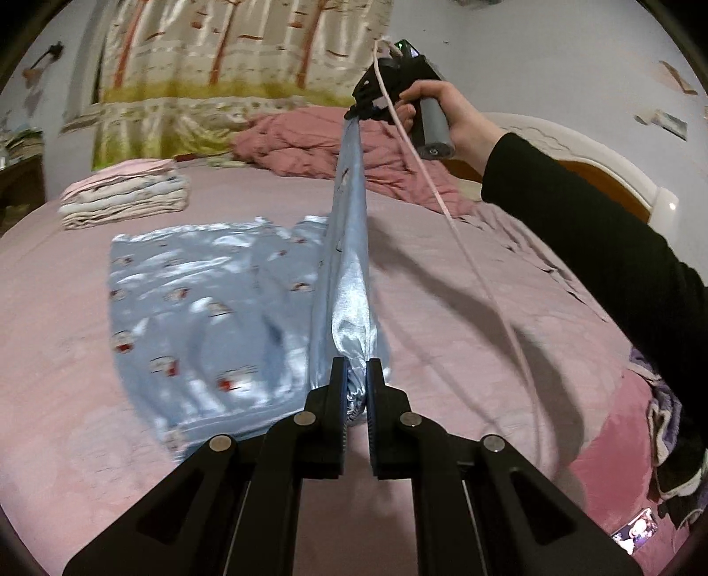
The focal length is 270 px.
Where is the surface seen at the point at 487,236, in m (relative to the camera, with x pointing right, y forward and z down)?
(0.405, 0.730, -0.177)

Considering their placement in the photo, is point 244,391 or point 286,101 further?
point 286,101

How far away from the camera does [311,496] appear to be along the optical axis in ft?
0.422

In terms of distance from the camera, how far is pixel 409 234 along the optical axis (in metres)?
0.578

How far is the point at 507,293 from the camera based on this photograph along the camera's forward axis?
0.419 metres

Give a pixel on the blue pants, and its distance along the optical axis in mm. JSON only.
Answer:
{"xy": [208, 310], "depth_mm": 239}

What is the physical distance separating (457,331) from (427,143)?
21.1 cm

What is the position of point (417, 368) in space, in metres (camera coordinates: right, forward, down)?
(0.060, 0.241, 0.067)

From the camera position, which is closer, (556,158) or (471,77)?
(556,158)

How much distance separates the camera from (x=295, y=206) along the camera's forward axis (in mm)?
612

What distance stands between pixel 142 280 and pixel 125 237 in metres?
0.198

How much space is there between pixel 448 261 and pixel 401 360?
0.305 meters

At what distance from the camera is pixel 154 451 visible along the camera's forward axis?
121 millimetres

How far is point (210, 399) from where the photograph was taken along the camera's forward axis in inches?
6.47

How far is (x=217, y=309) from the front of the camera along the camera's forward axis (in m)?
0.244

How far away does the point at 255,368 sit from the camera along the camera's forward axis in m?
0.197

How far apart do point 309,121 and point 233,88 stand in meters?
0.462

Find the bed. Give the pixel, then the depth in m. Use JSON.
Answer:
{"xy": [465, 319], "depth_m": 0.327}

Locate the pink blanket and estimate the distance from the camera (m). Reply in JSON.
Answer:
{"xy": [310, 138], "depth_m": 0.915}

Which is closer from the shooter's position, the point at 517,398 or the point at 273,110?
the point at 517,398
